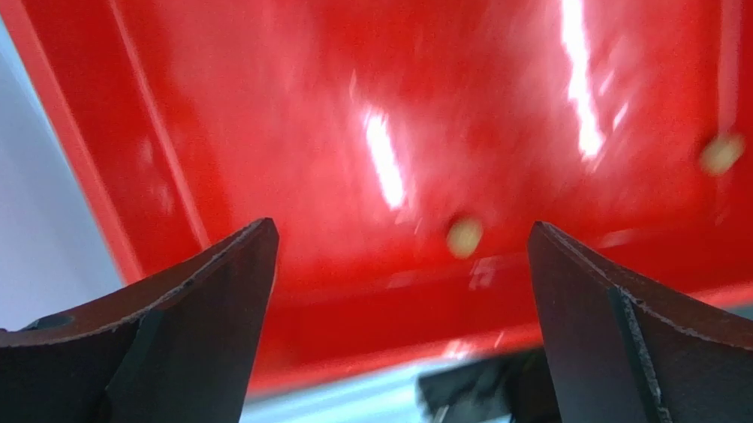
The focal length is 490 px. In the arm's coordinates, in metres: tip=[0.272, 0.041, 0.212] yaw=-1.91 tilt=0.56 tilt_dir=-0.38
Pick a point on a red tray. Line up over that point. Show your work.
Red tray: pixel (257, 66)
Where the gripper would land: (398, 110)
Error right in the picture ≈ -0.094 m
Error up in the picture ≈ 0.031 m
Picture right, in the arm's axes = (cos(yaw), sin(yaw)) = (cos(-1.91), sin(-1.91)) = (-0.333, -0.943)
Picture up, in the arm's axes = (-sin(yaw), cos(yaw)) = (0.943, -0.333)
Move = error right × picture right + error up × picture up = -0.094 × (-0.333, -0.943) + 0.031 × (0.943, -0.333) = (0.061, 0.078) m
New position = tip + move = (0.272, 0.041) + (0.061, 0.078) = (0.333, 0.119) m
Length of the move = √(0.061² + 0.078²) = 0.099 m
Lined up to begin with (within 0.02 m)? 0.099 ≥ 0.02, so no
